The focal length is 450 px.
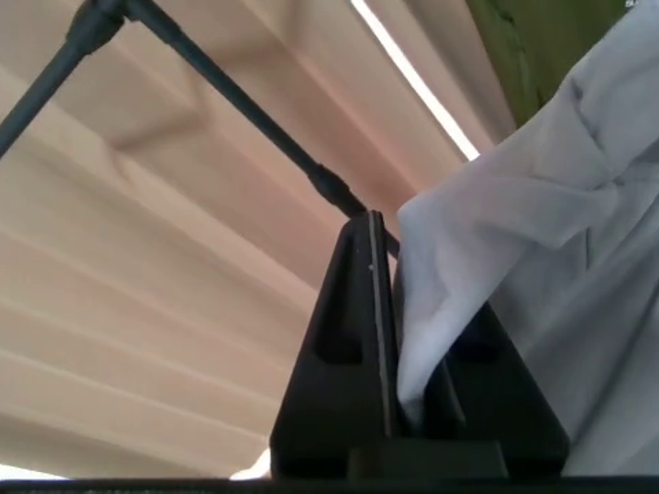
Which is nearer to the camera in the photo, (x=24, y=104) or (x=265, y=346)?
(x=24, y=104)

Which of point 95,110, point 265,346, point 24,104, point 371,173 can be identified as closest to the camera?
point 24,104

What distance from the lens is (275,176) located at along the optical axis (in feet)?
2.613

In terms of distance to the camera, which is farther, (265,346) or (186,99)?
(265,346)

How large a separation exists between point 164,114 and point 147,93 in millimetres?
35

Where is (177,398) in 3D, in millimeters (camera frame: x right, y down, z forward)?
(-398, 399, 1199)

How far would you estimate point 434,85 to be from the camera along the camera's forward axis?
2.173ft

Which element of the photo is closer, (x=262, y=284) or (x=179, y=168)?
(x=179, y=168)

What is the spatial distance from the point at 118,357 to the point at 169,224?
40.8cm

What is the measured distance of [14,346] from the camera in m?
0.949

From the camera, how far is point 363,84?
683mm

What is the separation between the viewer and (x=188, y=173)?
2.406 feet

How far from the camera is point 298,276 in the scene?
92.6 cm

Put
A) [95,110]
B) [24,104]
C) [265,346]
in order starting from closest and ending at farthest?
[24,104] → [95,110] → [265,346]

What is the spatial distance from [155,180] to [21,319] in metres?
0.463

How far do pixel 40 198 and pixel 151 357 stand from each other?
1.534 ft

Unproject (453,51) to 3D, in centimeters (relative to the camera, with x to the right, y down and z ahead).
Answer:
(17.9, -28.2, 63.7)

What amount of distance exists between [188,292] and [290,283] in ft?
0.693

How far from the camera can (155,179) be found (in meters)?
0.722

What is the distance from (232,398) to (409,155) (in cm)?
84.7

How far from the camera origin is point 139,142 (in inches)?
26.93

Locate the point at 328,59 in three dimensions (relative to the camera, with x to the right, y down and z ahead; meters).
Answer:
(-0.001, -0.274, 0.657)

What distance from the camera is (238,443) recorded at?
4.635 feet
